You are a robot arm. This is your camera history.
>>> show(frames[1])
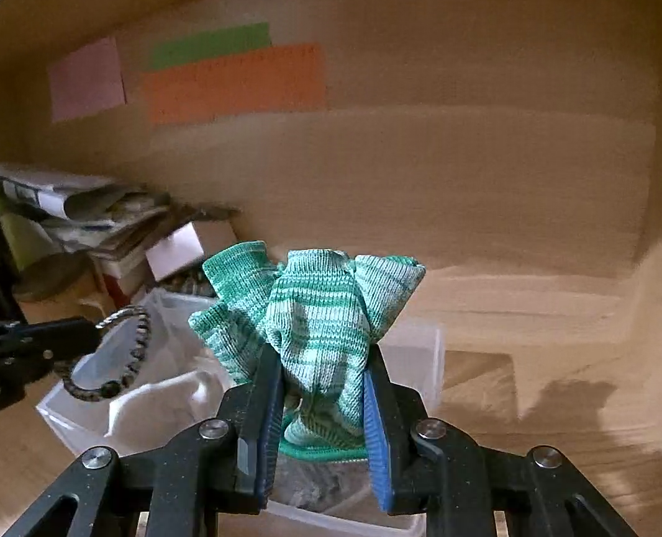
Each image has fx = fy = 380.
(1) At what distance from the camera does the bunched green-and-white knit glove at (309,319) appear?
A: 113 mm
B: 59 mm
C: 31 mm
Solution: A
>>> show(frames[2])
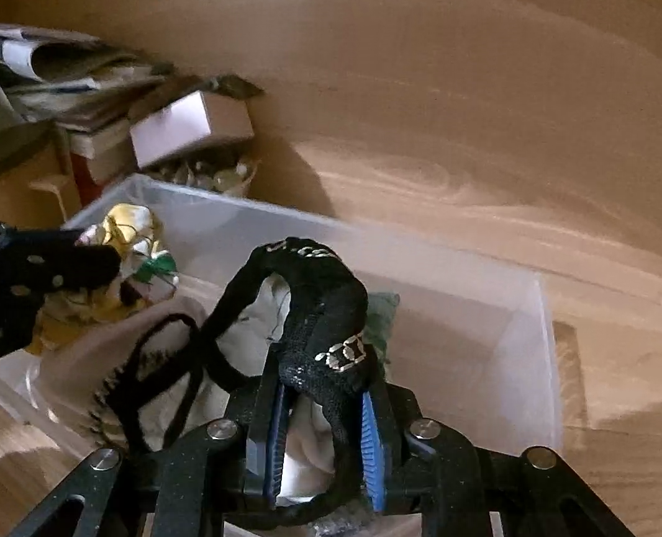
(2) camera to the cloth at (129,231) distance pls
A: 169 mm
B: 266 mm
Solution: A
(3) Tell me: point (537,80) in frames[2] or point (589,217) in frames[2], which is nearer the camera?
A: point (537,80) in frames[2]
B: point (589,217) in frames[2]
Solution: A
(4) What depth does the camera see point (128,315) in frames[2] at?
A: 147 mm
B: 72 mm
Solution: A
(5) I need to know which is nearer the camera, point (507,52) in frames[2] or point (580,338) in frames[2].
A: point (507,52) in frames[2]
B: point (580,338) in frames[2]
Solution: A
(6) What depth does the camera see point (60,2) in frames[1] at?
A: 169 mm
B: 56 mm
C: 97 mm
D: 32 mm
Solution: A
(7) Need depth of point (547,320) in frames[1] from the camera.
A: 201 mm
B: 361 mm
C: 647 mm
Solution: B
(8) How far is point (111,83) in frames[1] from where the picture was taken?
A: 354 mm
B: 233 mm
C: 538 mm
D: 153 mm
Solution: A
